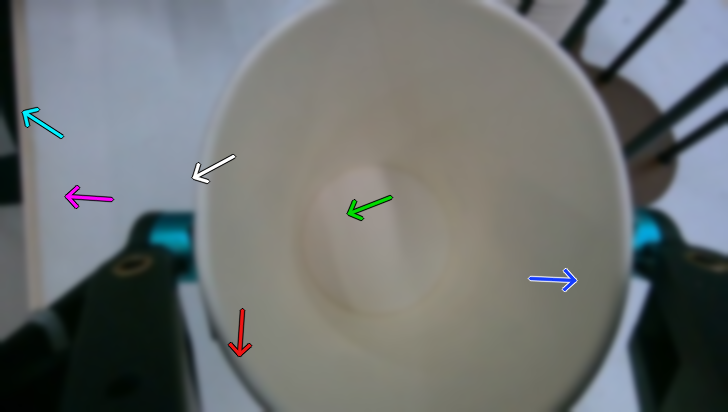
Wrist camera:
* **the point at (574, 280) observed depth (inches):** 2.9
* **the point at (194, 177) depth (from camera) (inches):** 8.2
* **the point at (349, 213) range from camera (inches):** 4.7
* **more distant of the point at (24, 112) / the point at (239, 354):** point at (24, 112)
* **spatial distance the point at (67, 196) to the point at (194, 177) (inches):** 2.6
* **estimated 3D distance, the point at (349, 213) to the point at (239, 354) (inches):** 2.5
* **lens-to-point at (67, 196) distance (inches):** 7.9
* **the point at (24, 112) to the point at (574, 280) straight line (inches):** 11.4
